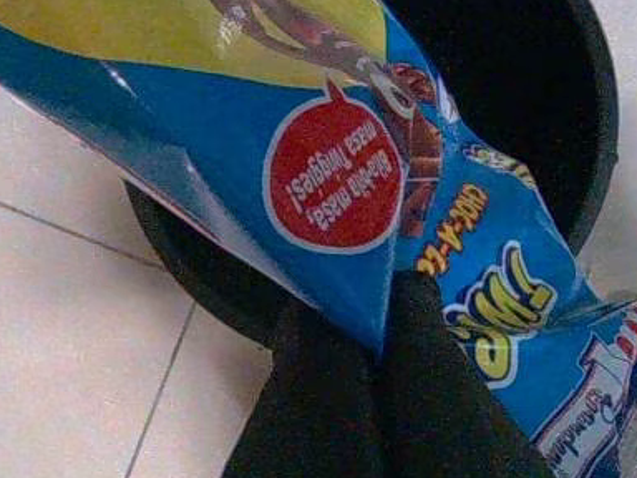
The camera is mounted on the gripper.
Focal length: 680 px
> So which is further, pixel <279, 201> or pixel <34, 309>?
pixel <34, 309>
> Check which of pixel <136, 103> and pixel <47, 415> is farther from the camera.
pixel <47, 415>
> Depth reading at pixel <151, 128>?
roughly 7.0 cm
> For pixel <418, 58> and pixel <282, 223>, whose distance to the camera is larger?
pixel <418, 58>
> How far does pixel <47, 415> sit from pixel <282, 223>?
roughly 59.2 cm
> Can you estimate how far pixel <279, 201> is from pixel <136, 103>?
roughly 1.8 cm
